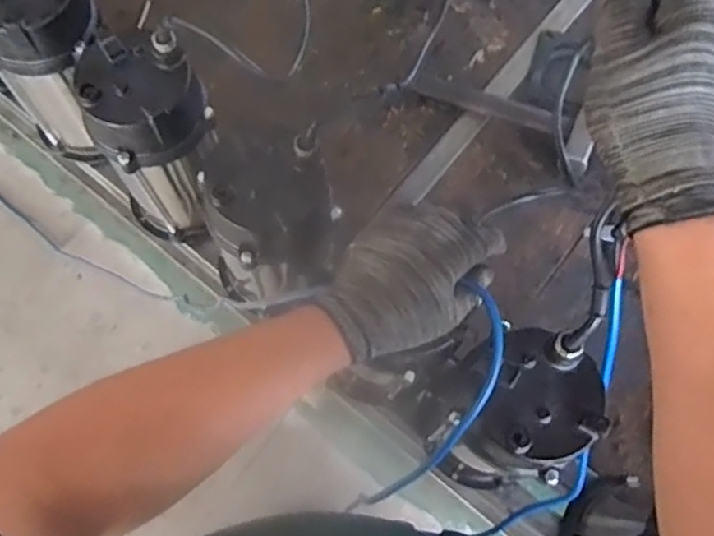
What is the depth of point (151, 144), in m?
0.648
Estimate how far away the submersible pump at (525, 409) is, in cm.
63.1
